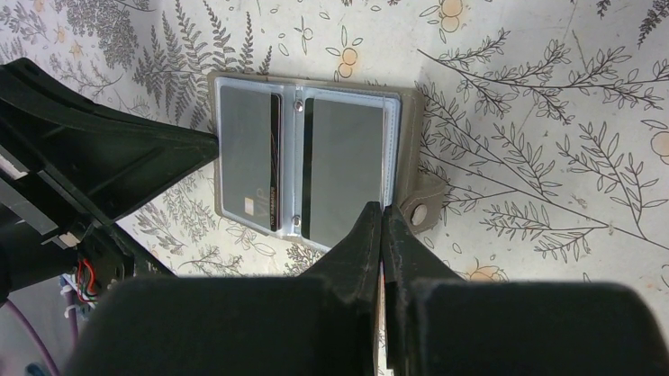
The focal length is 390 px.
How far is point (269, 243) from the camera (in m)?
0.269
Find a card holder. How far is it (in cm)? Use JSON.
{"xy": [319, 138], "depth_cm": 21.4}
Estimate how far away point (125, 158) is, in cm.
23.4
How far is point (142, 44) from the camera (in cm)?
30.1
